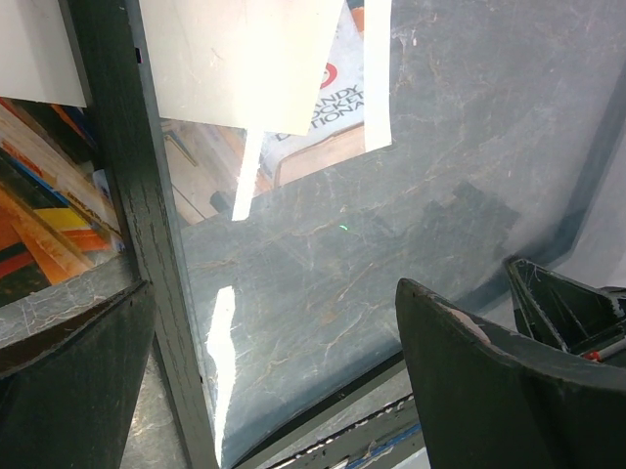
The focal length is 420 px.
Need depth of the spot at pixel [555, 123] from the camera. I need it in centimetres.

approx. 34.1 centimetres

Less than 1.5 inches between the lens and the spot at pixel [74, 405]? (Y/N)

N

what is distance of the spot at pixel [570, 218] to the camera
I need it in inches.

approx. 18.2 inches

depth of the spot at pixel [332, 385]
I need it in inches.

approx. 12.4 inches

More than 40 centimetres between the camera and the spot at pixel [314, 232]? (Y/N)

N

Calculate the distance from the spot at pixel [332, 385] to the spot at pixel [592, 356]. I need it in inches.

approx. 8.0 inches

